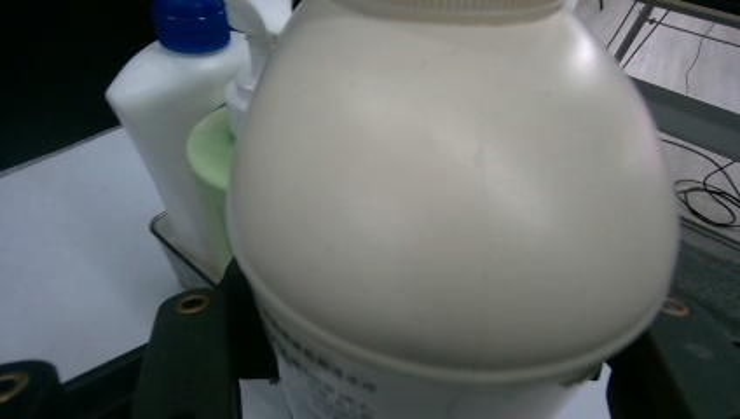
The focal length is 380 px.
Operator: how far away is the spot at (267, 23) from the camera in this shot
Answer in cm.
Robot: 14.9 cm
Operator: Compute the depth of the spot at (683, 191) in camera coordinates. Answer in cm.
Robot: 157.5 cm
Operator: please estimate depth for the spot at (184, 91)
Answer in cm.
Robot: 19.4 cm
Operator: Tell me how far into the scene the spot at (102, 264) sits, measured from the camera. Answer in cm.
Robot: 34.0 cm
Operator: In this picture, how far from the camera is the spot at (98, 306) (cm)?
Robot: 31.3 cm
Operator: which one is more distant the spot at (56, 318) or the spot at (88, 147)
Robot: the spot at (88, 147)
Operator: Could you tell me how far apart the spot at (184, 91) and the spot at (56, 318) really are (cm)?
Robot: 24.2 cm
